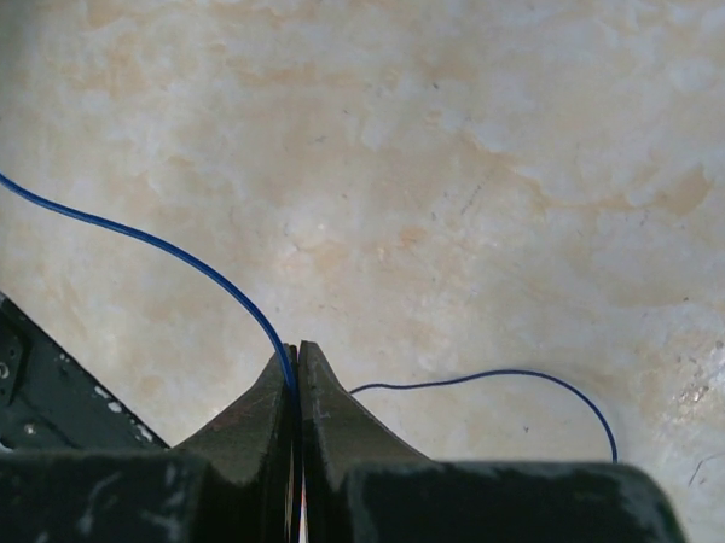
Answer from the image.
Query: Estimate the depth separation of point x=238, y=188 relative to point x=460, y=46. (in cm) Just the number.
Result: 5.8
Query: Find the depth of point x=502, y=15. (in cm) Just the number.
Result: 23.5
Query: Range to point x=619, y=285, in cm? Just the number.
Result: 22.9
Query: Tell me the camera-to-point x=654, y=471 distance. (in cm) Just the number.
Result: 23.1
